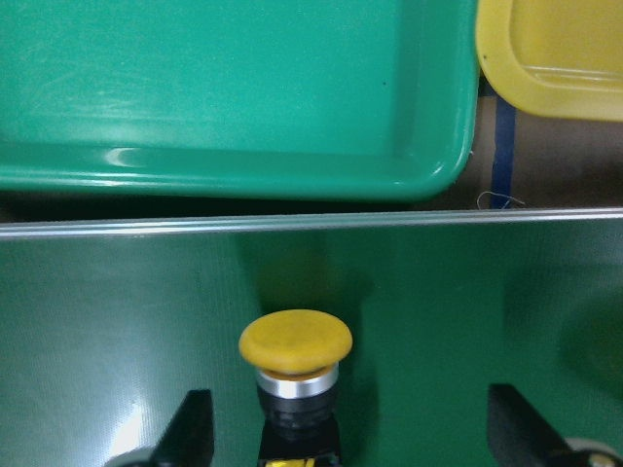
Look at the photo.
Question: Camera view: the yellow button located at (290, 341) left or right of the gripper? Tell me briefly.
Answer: Left, I think.

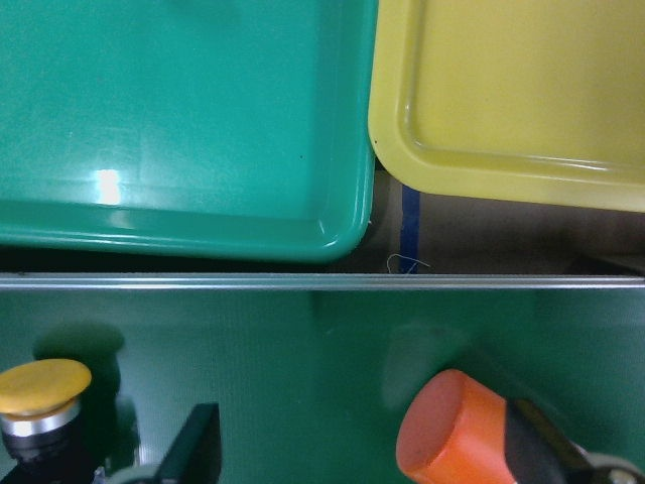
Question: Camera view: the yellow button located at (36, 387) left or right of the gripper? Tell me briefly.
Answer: Left, I think.

